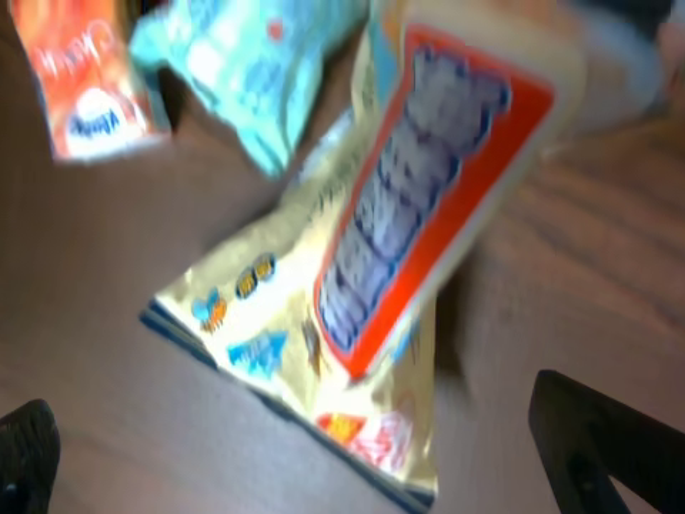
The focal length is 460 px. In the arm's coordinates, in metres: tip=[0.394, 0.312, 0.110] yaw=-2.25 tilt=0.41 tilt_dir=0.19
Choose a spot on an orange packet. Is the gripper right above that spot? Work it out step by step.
Orange packet: at (100, 100)
Going straight down, the gripper lands at: (323, 354)
Gap right in the picture ≈ -0.109 m
Gap up in the picture ≈ 0.082 m
Picture right, in the arm's axes = (cos(yaw), sin(yaw)) = (cos(-2.25), sin(-2.25)) = (-0.628, -0.778)
Picture up, in the arm's axes = (-sin(yaw), cos(yaw)) = (0.778, -0.628)
Move = gap right × picture right + gap up × picture up = -0.109 × (-0.628, -0.778) + 0.082 × (0.778, -0.628) = (0.132, 0.033) m
New position = tip + move = (0.394, 0.312) + (0.132, 0.033) = (0.526, 0.345) m
Length of the move = √(0.132² + 0.033²) = 0.136 m
Lined up (within 0.02 m)? 0.136 ≥ 0.02, so no
